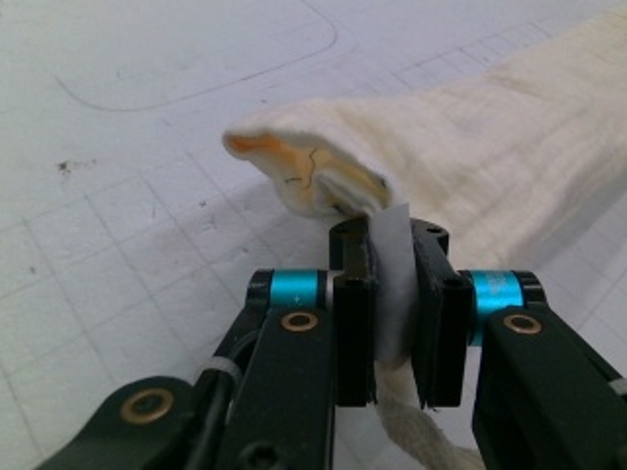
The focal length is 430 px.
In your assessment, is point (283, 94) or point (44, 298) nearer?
point (44, 298)

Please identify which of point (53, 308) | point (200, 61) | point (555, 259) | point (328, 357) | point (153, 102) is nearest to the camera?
point (328, 357)

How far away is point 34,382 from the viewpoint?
0.118 metres

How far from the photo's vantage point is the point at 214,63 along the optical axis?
0.212 meters

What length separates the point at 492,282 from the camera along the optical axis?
79mm

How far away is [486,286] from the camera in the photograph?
0.079 meters

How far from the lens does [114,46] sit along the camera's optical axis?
211 millimetres

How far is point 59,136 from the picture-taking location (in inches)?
6.77

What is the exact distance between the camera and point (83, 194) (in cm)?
15.7

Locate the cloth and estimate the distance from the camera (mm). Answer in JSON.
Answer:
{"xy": [535, 138], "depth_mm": 158}

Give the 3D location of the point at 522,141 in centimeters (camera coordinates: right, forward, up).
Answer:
(7.9, 15.5, 3.5)

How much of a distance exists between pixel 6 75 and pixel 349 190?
0.548ft

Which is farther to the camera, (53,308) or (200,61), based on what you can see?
(200,61)

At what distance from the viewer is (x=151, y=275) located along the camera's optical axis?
5.55 inches

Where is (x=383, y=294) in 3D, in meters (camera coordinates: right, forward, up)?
(0.014, 0.087, -0.012)

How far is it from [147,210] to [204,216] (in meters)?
0.020

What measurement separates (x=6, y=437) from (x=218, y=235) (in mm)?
78

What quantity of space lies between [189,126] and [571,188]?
0.153m
